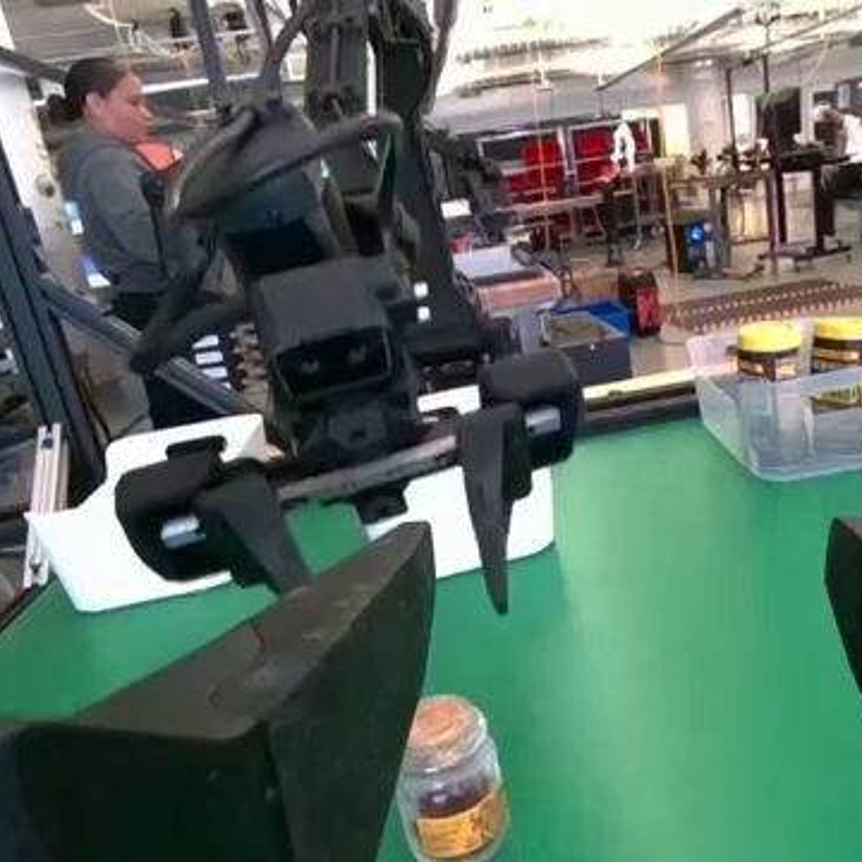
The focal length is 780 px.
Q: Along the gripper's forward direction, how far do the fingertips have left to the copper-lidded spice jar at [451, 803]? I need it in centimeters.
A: about 12.4 centimeters
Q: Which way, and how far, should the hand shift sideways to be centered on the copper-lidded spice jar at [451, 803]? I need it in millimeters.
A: 47 millimeters to the left
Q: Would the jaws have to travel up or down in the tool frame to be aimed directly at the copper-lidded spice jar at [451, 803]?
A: down
